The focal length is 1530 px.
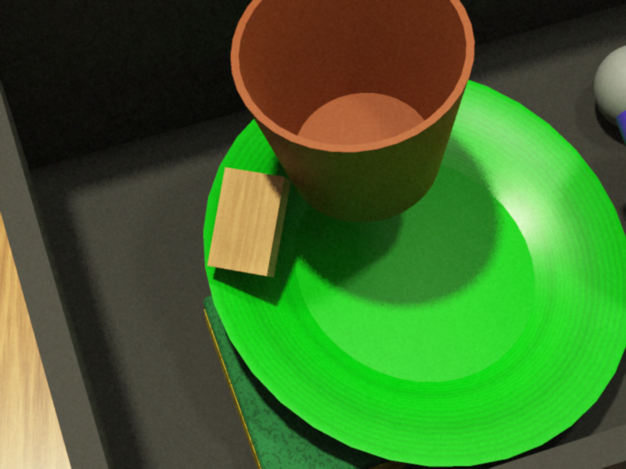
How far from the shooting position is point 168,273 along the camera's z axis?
2.235ft

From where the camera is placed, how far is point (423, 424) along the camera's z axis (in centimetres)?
61.8

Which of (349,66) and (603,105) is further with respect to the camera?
(603,105)

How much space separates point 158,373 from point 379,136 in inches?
5.51

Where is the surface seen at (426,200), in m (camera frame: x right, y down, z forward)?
(0.050, -0.015, 0.676)

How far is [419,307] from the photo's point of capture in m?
0.65

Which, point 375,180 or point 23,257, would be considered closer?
point 23,257

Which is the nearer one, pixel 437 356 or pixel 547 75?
pixel 437 356

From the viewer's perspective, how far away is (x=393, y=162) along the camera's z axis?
567 mm

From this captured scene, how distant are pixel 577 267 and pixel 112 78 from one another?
0.713ft

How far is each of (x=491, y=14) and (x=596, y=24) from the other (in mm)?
61

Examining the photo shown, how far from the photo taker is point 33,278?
1.631 feet

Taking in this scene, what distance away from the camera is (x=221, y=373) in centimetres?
66.1

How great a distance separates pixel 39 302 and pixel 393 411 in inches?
7.13

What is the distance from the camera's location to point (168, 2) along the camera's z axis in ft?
2.04

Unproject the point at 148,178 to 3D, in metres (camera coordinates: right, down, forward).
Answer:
(-0.075, -0.026, 0.702)

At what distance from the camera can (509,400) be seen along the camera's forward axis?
632mm
